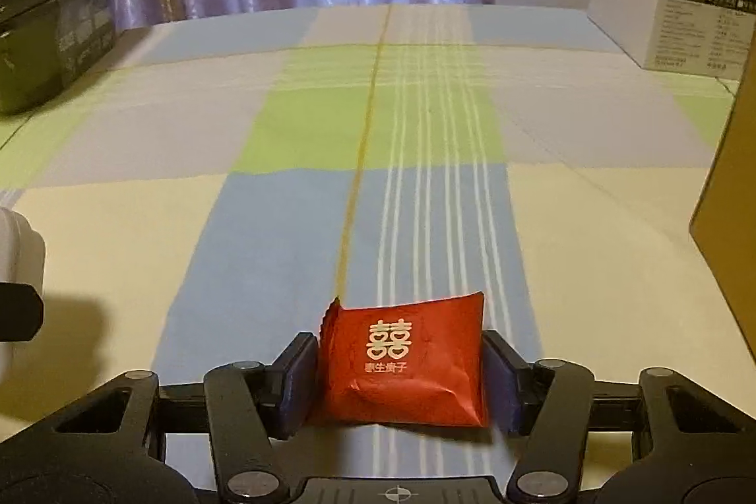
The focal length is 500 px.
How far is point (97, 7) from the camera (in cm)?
36.2
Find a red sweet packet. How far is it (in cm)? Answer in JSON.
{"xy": [392, 364], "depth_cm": 12.8}
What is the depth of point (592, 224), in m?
0.219
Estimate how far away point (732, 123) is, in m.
0.171
